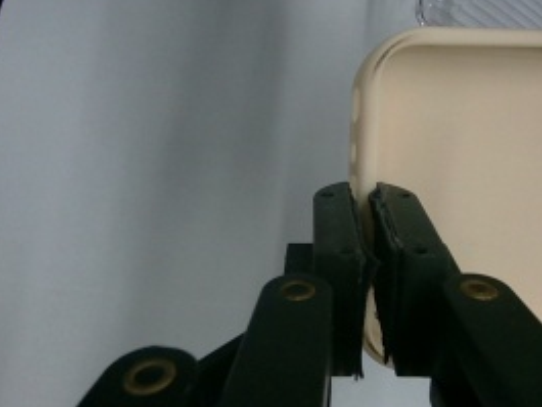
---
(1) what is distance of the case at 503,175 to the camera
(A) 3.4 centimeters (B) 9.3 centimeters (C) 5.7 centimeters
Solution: B
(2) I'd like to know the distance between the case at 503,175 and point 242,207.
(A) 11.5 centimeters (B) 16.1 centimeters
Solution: A
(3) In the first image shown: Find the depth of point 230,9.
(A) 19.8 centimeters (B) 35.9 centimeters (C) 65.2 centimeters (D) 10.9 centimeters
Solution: A
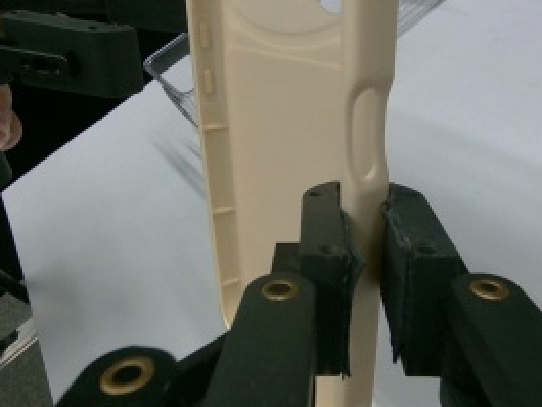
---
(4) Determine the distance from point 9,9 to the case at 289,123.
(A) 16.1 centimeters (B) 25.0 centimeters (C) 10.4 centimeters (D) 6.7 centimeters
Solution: A
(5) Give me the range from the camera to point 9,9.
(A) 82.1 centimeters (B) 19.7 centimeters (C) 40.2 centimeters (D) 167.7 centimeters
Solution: B
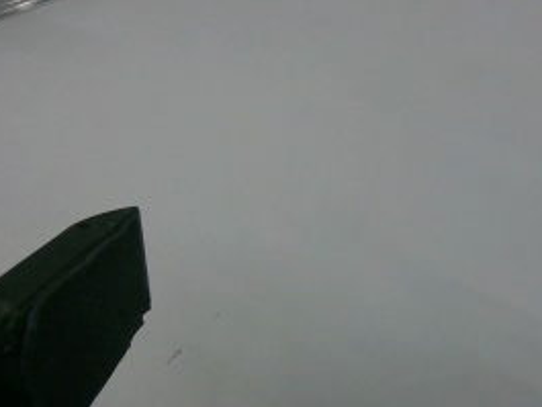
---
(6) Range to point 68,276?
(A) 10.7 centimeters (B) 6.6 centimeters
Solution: B
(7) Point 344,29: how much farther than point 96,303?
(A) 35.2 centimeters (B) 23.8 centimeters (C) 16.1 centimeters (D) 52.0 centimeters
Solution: B
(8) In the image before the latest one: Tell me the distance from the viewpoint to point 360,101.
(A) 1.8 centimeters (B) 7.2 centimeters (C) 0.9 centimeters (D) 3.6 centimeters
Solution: B
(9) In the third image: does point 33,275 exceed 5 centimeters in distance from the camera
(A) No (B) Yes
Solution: B
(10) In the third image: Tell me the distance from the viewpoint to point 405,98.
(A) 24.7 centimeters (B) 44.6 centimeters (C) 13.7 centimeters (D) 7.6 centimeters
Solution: A
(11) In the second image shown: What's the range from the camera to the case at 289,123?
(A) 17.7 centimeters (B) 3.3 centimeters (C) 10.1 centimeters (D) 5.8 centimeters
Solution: C
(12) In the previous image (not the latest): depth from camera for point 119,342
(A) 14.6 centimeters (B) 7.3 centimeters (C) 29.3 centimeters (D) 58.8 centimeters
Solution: C
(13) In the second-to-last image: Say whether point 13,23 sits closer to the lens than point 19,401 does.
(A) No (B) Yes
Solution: B
